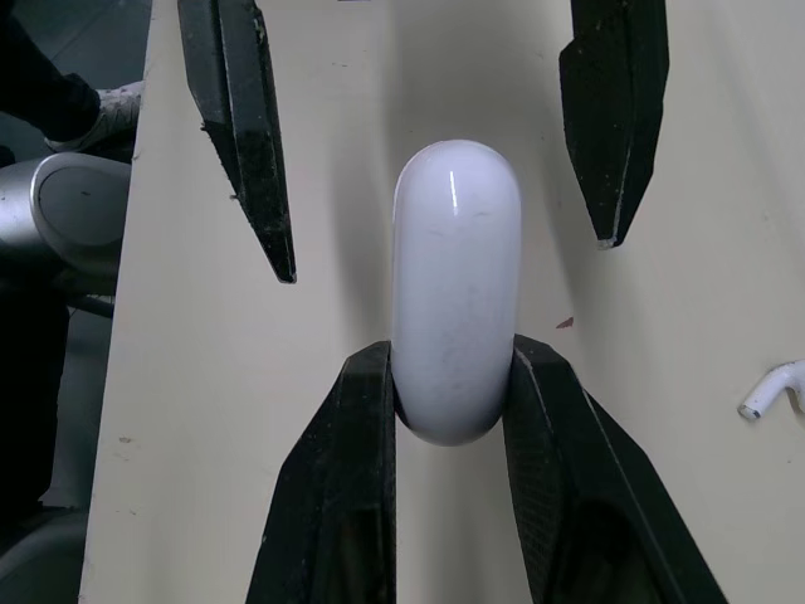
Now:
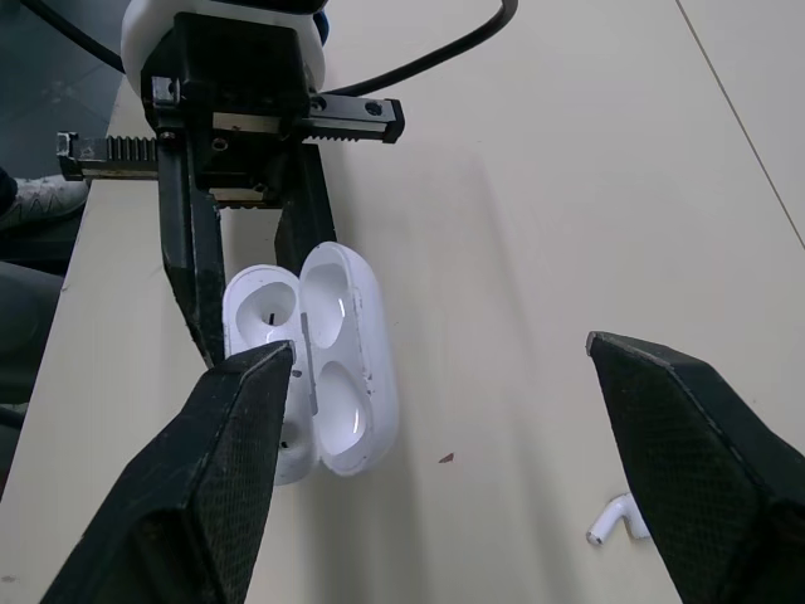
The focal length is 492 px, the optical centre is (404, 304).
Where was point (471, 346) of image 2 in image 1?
hidden
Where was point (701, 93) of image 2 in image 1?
out of view
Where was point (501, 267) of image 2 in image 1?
hidden
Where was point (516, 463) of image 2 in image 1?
[650, 328]
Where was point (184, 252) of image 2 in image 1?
moved
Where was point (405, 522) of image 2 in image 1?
hidden
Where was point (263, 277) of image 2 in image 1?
moved
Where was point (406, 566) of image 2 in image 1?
hidden
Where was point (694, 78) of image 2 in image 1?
out of view
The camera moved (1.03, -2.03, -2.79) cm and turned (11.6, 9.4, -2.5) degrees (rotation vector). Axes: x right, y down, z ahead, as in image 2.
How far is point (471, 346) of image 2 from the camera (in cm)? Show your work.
In image 1: hidden, so can't triangulate
Depth: about 23.2 cm
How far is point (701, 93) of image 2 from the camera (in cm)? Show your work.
In image 1: out of view, so can't triangulate
Depth: about 35.2 cm
